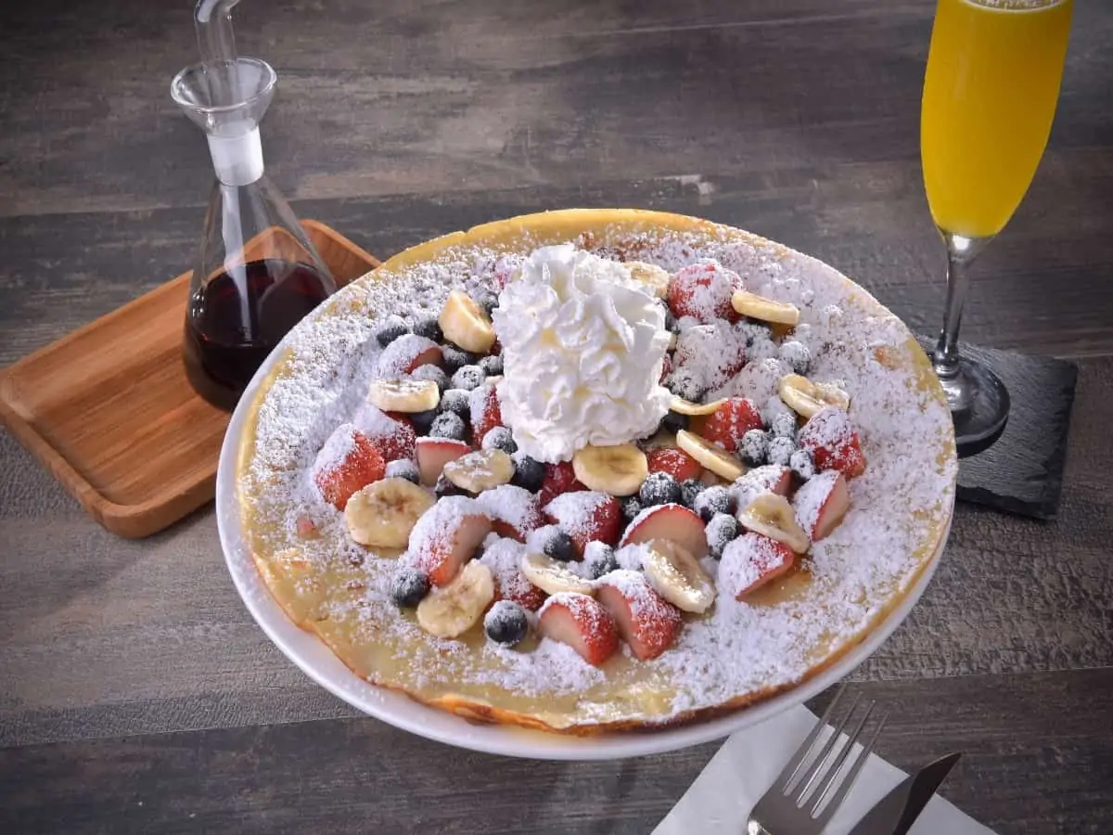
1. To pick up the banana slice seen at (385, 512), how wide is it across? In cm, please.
Close to 3.3 cm.
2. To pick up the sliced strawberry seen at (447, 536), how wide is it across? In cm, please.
Close to 2.4 cm.
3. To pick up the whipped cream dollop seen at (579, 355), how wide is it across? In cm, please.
Close to 6.5 cm.
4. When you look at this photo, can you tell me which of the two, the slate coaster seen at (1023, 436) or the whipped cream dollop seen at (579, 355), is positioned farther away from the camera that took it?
Farther: the slate coaster
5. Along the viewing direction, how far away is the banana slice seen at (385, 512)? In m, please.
About 0.730 m.
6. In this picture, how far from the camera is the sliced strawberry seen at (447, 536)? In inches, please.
Approximately 27.9 in.
